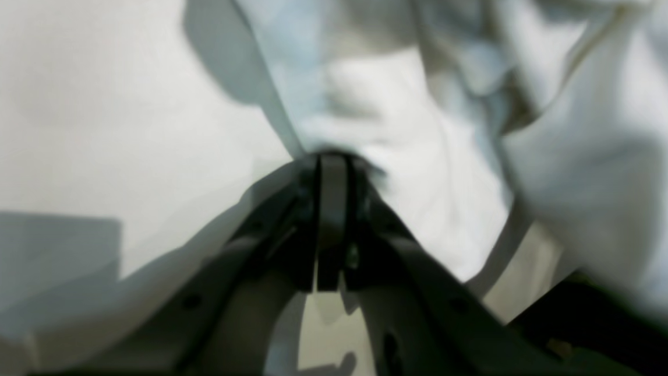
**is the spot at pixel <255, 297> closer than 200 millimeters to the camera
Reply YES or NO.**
YES.

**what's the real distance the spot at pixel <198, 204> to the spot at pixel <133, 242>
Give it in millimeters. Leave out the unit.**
22

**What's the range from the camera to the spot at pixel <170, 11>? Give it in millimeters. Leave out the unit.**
91

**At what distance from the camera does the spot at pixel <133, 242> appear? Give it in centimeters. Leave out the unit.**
9.6

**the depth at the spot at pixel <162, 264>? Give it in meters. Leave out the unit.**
0.101

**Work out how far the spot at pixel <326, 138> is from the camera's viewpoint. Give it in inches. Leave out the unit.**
4.3

